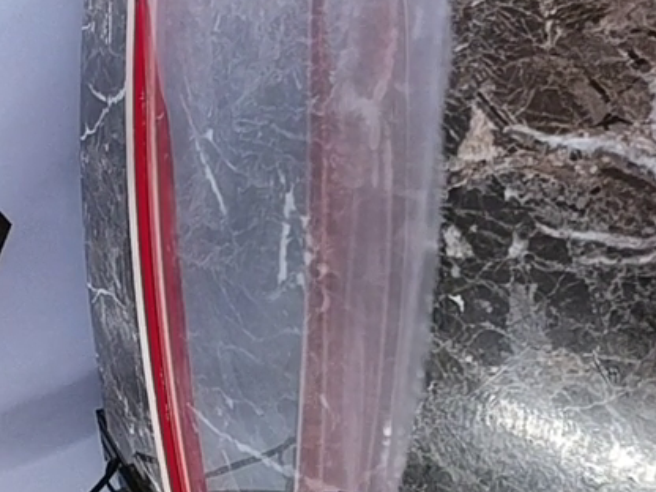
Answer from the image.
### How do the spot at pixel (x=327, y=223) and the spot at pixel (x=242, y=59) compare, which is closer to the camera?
The spot at pixel (x=327, y=223).

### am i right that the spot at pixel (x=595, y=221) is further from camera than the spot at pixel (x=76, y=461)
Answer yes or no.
No.

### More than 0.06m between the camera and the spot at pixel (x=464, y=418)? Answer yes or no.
Yes.

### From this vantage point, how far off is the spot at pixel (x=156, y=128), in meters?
0.303m.

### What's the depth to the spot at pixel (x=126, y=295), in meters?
0.427m.

